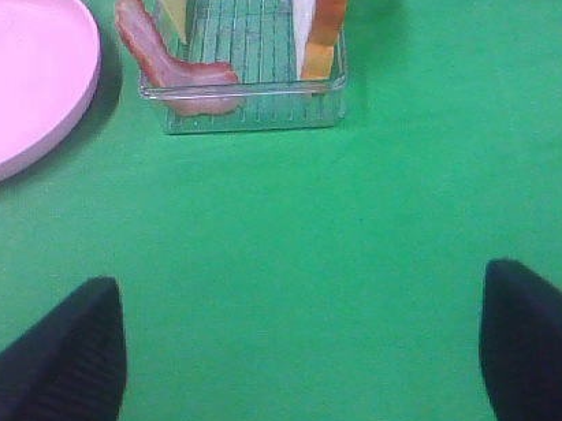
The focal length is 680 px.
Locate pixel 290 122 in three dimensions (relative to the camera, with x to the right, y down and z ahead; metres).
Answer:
(0.006, -0.059, 0.451)

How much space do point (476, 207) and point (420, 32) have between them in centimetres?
15.9

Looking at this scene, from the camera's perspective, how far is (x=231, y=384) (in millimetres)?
360

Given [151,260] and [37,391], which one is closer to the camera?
[37,391]

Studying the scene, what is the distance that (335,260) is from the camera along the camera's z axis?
395 millimetres

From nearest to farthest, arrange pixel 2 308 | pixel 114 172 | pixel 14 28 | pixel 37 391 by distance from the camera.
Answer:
1. pixel 37 391
2. pixel 2 308
3. pixel 114 172
4. pixel 14 28

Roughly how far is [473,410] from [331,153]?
0.175 meters

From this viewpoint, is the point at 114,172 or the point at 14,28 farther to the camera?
the point at 14,28

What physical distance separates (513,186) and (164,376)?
0.752 feet

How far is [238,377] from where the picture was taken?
14.23 inches

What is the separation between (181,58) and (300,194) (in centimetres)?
15.4

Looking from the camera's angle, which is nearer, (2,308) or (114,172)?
(2,308)

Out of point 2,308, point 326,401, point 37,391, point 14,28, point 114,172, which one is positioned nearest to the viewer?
point 37,391

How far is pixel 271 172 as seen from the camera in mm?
434

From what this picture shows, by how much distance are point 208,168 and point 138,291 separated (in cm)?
9.2

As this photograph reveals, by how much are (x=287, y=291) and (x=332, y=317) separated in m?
0.029

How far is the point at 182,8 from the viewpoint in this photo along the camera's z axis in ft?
1.702

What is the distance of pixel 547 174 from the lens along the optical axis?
418mm

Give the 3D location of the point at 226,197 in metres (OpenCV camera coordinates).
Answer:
(-0.034, -0.008, 0.426)

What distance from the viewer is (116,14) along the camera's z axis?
405 mm

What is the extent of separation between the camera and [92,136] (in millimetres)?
462

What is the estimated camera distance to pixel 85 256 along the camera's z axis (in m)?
0.410

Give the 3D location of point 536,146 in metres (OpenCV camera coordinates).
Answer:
(0.161, -0.040, 0.430)
